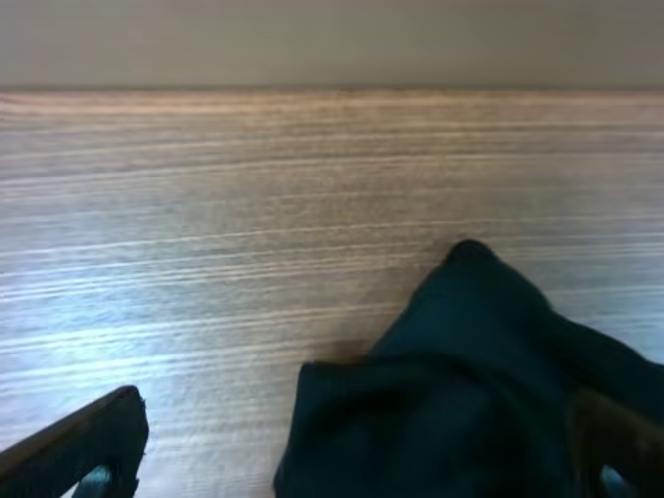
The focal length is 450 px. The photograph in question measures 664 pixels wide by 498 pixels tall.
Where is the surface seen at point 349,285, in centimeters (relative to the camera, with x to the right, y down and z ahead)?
(0.8, 1.6, 19.6)

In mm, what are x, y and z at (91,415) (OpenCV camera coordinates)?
(-42, 29, 80)

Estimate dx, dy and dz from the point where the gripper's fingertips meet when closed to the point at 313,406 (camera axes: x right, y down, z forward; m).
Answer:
(-0.012, 0.029, 0.086)

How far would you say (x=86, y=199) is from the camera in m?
0.200

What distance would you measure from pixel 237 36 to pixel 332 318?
119mm

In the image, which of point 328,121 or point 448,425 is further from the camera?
point 328,121

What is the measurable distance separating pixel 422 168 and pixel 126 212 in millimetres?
132

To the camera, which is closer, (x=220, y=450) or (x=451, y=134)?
(x=220, y=450)

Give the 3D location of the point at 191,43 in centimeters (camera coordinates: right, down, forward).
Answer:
(-5.4, -8.0, 17.7)

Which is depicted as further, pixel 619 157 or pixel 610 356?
pixel 619 157

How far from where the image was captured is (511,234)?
201mm

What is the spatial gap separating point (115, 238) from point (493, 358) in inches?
6.61

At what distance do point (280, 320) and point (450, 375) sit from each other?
0.245 ft

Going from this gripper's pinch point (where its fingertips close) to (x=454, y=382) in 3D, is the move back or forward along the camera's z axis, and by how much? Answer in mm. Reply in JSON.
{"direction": "forward", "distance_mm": 86}

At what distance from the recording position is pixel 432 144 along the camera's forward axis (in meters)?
0.207

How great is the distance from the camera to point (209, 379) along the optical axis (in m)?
0.189

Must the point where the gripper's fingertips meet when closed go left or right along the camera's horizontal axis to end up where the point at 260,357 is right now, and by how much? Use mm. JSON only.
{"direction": "left", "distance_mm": 34}

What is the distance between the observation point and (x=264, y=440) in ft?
0.610

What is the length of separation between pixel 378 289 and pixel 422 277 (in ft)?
0.068

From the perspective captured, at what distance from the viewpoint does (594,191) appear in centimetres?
20.5

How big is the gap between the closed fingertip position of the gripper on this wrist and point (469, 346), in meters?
0.103

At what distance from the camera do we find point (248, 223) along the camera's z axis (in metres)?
0.200

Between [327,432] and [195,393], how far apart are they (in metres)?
0.057

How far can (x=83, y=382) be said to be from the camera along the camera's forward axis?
0.617 ft

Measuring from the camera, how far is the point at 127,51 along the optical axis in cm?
18.1
